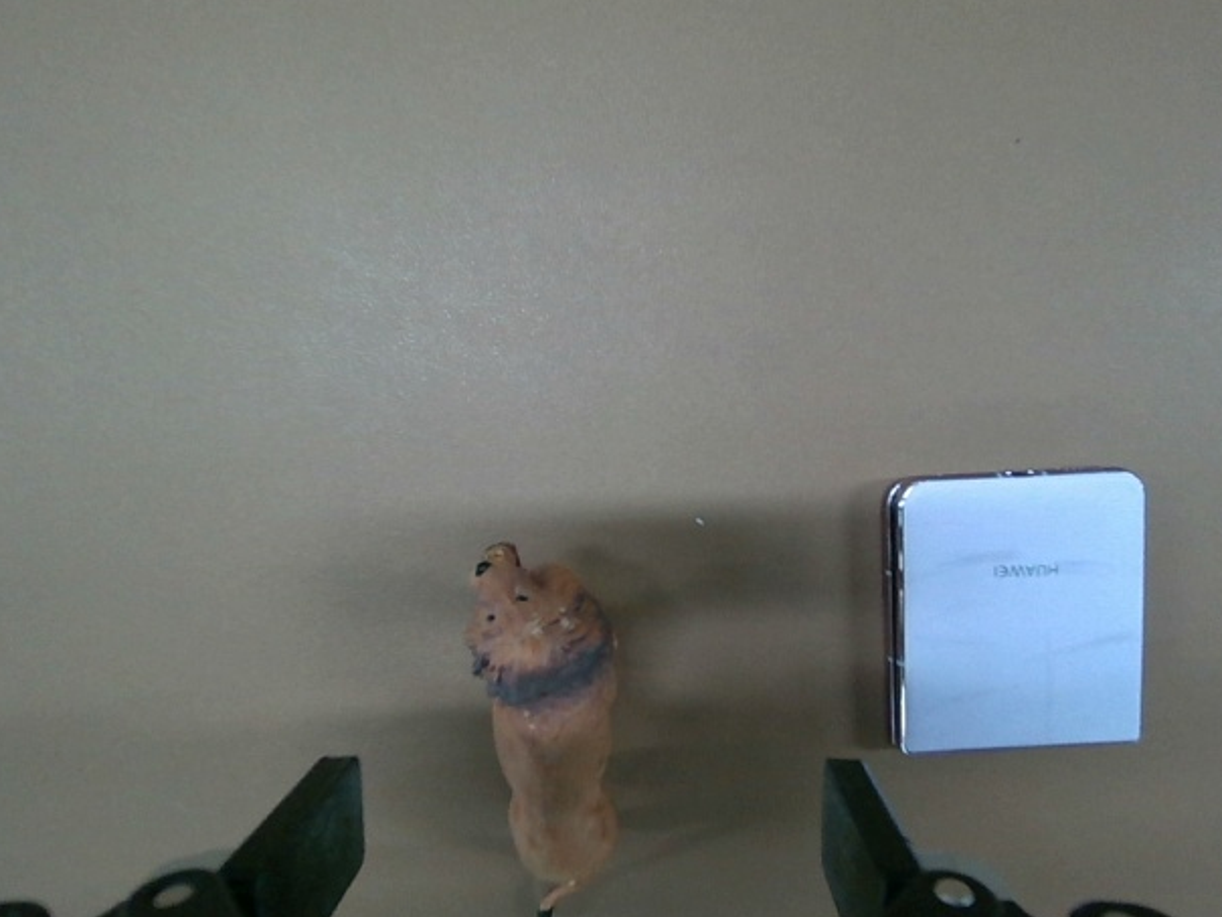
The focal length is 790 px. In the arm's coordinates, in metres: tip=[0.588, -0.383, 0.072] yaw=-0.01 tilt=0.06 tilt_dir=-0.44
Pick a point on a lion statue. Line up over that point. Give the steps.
Lion statue: pixel (543, 739)
Going straight down, the gripper lands at: (595, 720)
Offset right in the image ≈ -0.013 m
Offset up in the image ≈ -0.004 m
Image right, in the arm's axes = (cos(yaw), sin(yaw)) = (cos(-0.01), sin(-0.01)) = (1.000, -0.010)
Image up, in the arm's axes = (-sin(yaw), cos(yaw)) = (0.010, 1.000)
Move = offset right × image right + offset up × image up = -0.013 × (1.000, -0.010) + (-0.004) × (0.010, 1.000) = (-0.013, -0.004) m
Goal = tip + move = (0.588, -0.383) + (-0.013, -0.004) = (0.575, -0.387) m
Length of the move = √((-0.013)² + (-0.004)²) = 0.014 m
Lined up before moving (within 0.02 m)? 0.014 < 0.02, so yes
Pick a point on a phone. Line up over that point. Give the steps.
Phone: pixel (1018, 610)
Going straight down, the gripper lands at: (595, 720)
Offset right in the image ≈ 0.129 m
Offset up in the image ≈ 0.012 m
Image right, in the arm's axes = (cos(yaw), sin(yaw)) = (cos(-0.01), sin(-0.01)) = (1.000, -0.010)
Image up, in the arm's axes = (-sin(yaw), cos(yaw)) = (0.010, 1.000)
Move = offset right × image right + offset up × image up = 0.129 × (1.000, -0.010) + 0.012 × (0.010, 1.000) = (0.129, 0.011) m
Goal = tip + move = (0.588, -0.383) + (0.129, 0.011) = (0.717, -0.372) m
Length of the move = √(0.129² + 0.011²) = 0.129 m
Lined up before moving (within 0.02 m)? 0.129 ≥ 0.02, so no
